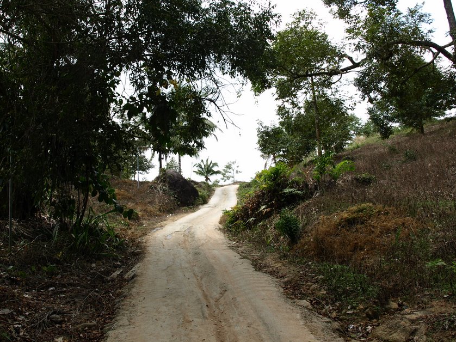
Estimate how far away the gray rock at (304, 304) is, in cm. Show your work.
Endpoints: (294, 300), (311, 306)
Physical span ≈ 27.0 cm
Span in the image = √((311 - 294)² + (306 - 300)²) = 18 px
Focal length ≈ 330 px
Distance = focal length × physical span / span in the image = 330 × 27.0 / 18 = 495.0 cm
